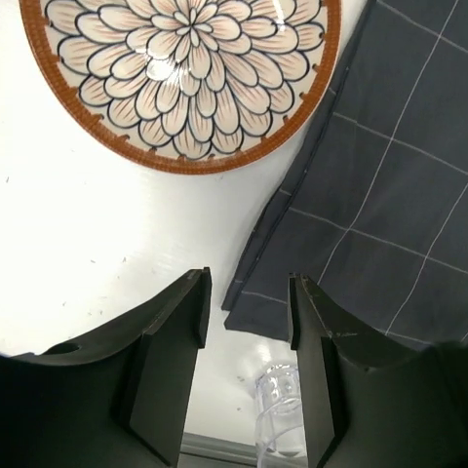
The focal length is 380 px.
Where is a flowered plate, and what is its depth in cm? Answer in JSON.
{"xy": [189, 87], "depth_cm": 28.6}
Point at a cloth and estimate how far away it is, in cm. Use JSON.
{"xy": [423, 202], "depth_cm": 35.7}
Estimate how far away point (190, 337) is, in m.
0.126
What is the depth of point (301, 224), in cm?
33.7
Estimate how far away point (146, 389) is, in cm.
8.0
